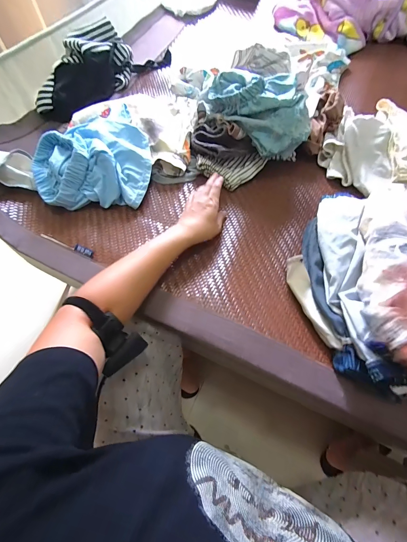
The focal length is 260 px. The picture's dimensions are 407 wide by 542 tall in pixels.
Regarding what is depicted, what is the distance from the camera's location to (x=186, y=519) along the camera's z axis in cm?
18.7

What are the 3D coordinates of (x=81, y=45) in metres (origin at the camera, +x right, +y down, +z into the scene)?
(-0.294, -0.545, 0.636)

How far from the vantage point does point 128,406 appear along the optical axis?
410 millimetres

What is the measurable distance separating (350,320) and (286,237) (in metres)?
0.20

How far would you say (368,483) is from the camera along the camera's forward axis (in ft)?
1.35

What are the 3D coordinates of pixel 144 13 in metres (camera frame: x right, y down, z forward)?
(-0.208, -0.896, 0.922)

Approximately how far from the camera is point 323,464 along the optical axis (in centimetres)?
68.9

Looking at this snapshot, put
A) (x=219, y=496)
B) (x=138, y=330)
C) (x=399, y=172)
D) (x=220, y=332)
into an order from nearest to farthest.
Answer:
(x=219, y=496), (x=220, y=332), (x=138, y=330), (x=399, y=172)

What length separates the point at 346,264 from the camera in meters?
0.43

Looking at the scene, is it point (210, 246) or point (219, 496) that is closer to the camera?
point (219, 496)

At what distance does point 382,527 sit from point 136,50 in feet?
4.02

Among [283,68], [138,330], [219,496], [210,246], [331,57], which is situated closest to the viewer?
[219,496]

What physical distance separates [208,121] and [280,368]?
1.752 feet

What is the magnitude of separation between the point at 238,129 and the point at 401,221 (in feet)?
1.10

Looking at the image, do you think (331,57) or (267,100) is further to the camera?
(331,57)

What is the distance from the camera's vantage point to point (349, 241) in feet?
1.44

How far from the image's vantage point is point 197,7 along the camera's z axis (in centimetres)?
90.7

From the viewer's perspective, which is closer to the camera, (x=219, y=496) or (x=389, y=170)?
(x=219, y=496)

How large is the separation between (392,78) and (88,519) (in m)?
1.11

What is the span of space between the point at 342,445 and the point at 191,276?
23.67 inches

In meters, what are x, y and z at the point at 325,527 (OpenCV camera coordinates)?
(0.112, 0.235, 0.238)

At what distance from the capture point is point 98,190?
0.51 metres

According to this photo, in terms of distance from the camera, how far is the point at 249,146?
0.56 meters
